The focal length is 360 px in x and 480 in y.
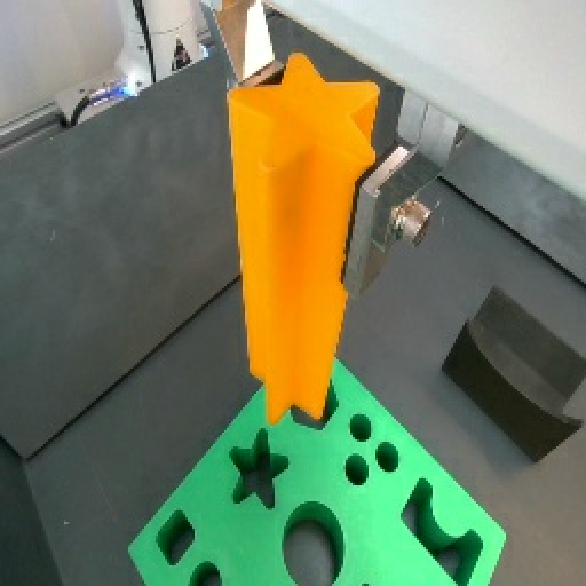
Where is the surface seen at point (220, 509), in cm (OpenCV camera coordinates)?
(-5.7, 14.1, 31.3)

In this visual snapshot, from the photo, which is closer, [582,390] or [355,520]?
[355,520]

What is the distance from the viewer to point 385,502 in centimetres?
31.7

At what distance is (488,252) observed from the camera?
1.717 feet

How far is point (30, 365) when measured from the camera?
1.223ft

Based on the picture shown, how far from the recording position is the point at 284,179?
11.5cm

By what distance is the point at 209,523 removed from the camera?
0.308 m

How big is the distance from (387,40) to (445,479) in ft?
1.073

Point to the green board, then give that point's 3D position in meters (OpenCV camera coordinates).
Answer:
(346, 509), at (0.053, 0.141, 0.314)

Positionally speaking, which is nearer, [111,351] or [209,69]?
[111,351]

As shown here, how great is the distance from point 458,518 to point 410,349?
167 mm

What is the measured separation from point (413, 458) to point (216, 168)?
0.347 m

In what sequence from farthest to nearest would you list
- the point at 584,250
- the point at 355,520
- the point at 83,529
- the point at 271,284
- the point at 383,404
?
the point at 584,250 → the point at 383,404 → the point at 83,529 → the point at 355,520 → the point at 271,284

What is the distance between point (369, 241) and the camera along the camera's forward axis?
0.119 m

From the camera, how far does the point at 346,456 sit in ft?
1.099

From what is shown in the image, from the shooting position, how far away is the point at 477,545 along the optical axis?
0.307 meters

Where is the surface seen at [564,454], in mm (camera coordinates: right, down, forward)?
(303, 130, 386)

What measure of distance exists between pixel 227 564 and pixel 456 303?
0.371m
